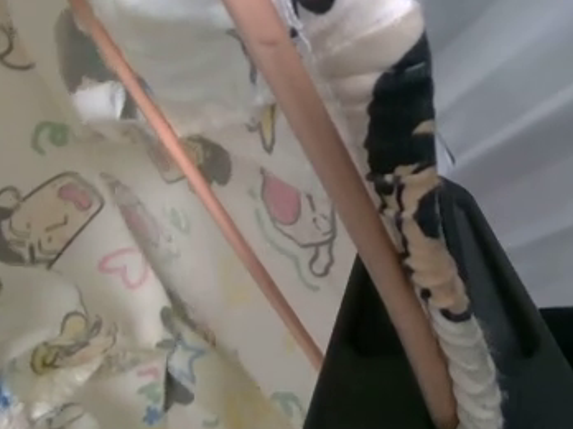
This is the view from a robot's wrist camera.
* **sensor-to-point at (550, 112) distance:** 1.2 meters
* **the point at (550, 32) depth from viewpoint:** 1.2 meters
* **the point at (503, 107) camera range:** 1.3 meters
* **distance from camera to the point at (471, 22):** 1.3 meters
